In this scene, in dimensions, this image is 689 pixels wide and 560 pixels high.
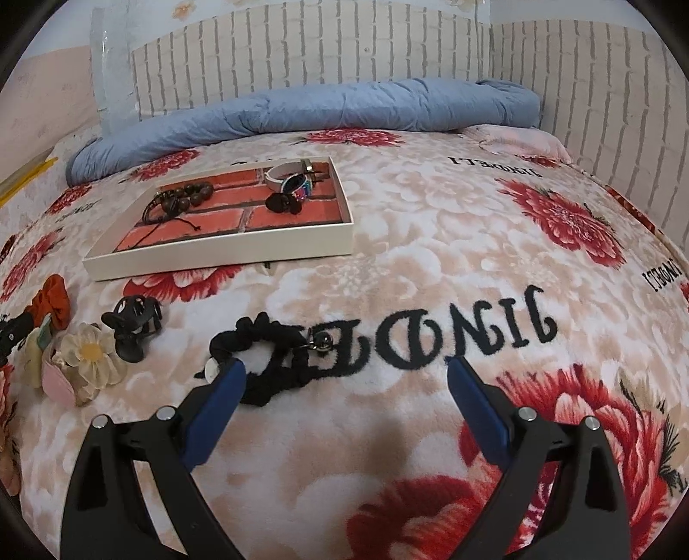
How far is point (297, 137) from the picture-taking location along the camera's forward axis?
2.160 ft

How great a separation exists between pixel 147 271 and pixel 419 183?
0.383 m

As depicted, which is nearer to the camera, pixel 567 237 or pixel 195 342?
pixel 195 342

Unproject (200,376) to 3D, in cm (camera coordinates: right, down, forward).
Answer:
(-9.6, 6.2, 14.9)

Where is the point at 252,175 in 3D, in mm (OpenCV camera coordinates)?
(-156, -179, 399)

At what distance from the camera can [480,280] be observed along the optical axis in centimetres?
21.5

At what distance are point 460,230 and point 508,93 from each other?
2.736 ft

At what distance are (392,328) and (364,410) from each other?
0.063m

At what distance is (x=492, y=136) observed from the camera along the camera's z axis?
63.8 cm

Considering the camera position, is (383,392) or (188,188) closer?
(383,392)

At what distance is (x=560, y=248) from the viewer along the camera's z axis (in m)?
0.258

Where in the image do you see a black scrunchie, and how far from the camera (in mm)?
[267, 357], 166 mm

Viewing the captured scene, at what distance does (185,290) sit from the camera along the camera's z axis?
0.216 meters

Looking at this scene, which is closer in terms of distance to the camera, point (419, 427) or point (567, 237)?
point (419, 427)

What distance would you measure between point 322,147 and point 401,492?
58.3cm

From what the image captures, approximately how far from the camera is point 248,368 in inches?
6.24

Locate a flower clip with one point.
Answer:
[88, 356]

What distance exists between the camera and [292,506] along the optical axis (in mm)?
92

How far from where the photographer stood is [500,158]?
1.882ft

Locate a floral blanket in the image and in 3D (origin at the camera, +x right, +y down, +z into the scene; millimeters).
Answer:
(430, 258), at (78, -22, 237)
